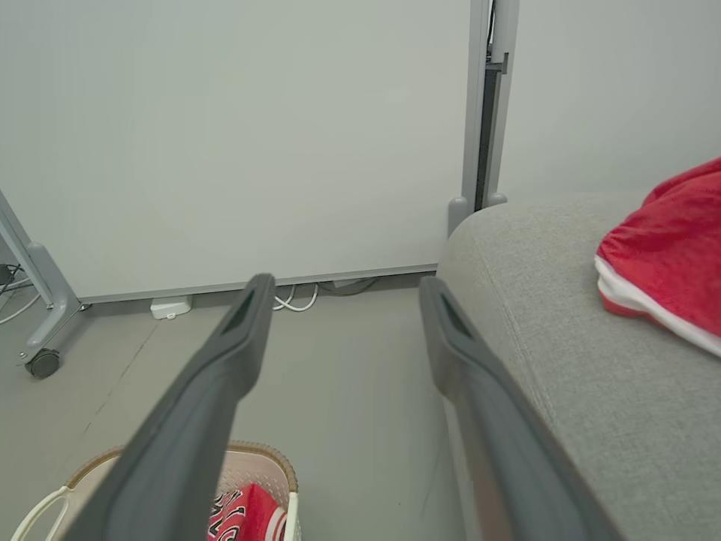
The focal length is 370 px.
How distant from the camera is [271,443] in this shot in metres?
0.617

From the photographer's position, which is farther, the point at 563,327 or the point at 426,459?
the point at 426,459

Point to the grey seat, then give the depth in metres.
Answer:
(593, 376), 0.254 metres

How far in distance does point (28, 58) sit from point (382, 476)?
0.927 m

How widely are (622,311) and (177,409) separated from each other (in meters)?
0.317

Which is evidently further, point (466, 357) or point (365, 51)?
point (365, 51)

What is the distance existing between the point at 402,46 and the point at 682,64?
502 millimetres

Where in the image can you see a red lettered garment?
[244,513]

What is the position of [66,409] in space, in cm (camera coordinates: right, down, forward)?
(-59.8, 28.2, 70.8)

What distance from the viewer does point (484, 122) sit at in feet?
2.312

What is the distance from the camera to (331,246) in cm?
83.8

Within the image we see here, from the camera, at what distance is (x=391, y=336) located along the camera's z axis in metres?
0.801

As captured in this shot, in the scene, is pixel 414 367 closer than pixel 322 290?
Yes

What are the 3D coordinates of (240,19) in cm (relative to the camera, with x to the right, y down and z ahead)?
(-19.8, -41.3, 58.5)

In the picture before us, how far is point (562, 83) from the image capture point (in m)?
0.654

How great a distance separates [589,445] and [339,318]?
2.190ft

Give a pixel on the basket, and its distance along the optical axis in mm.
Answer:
[247, 470], 463 mm

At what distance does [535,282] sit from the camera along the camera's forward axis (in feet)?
1.138

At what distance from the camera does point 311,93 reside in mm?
652

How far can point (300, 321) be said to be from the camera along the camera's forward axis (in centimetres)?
86.7
